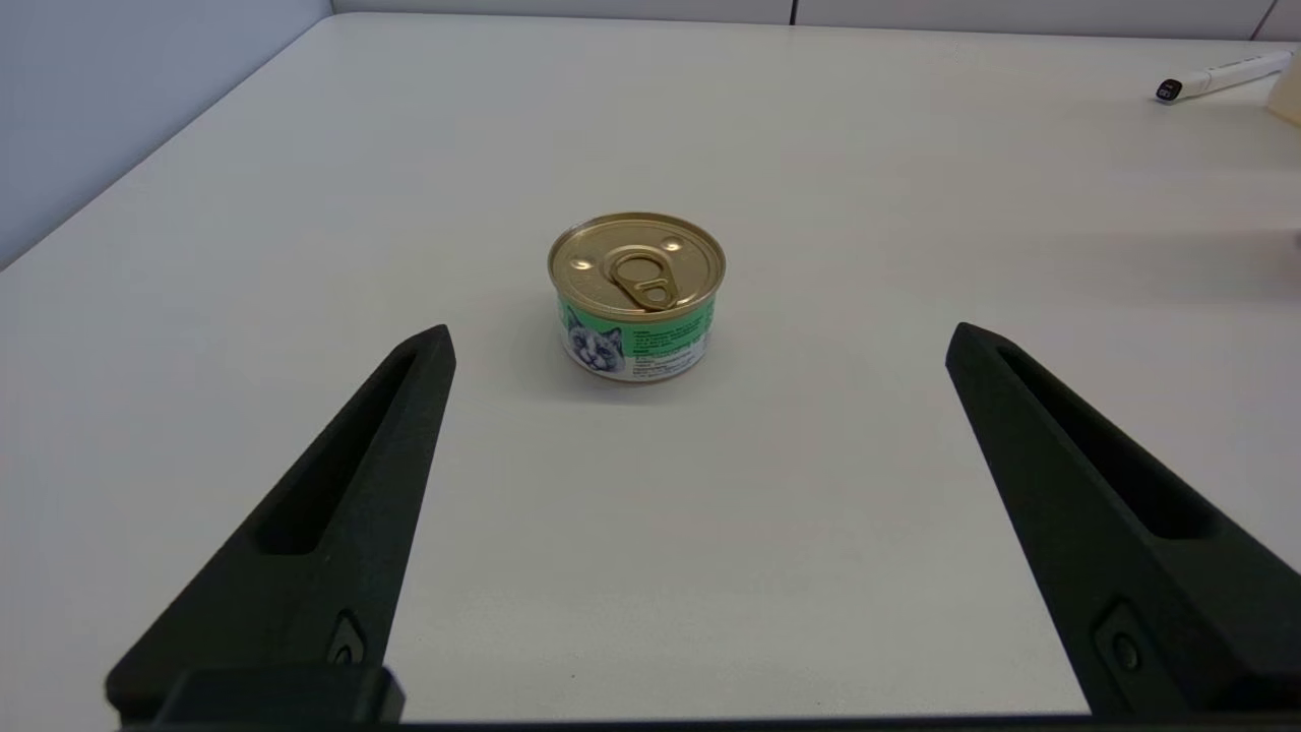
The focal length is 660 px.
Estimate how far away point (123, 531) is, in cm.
19.4
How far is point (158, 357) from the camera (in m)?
0.25
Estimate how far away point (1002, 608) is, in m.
0.18
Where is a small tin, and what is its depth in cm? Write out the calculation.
Pixel: (634, 262)
Edge pixels: (558, 297), (714, 297)
Span in pixels = 714 - 558 = 156 px
Physical span ~ 5.4 cm
Distance = focal length * physical span / span in pixels = 660 * 5.4 / 156 = 22.8 cm
